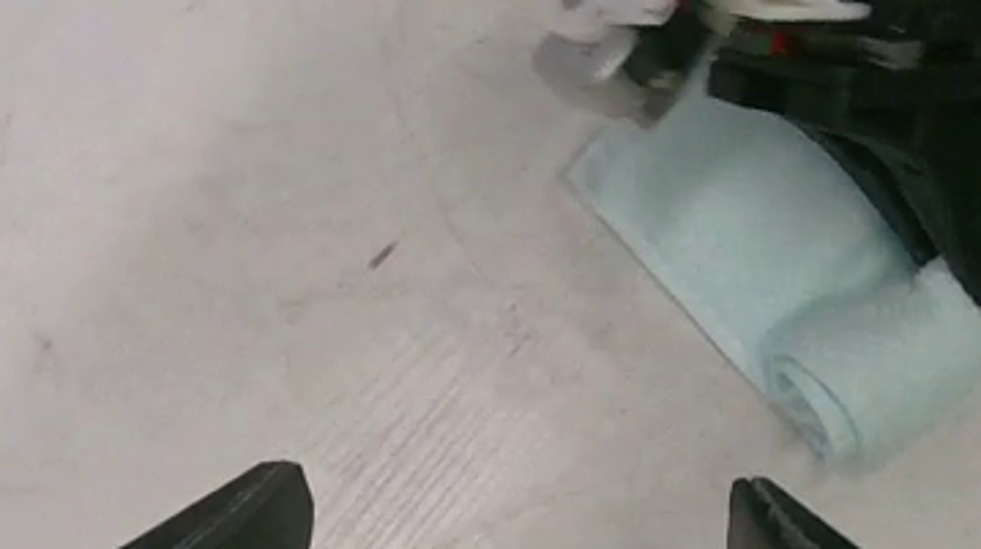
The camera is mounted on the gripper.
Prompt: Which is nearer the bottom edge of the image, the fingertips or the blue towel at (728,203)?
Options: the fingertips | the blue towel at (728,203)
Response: the fingertips

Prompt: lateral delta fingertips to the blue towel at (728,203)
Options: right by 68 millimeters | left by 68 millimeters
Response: right by 68 millimeters

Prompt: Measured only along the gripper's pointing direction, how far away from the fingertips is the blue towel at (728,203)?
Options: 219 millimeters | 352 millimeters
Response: 219 millimeters

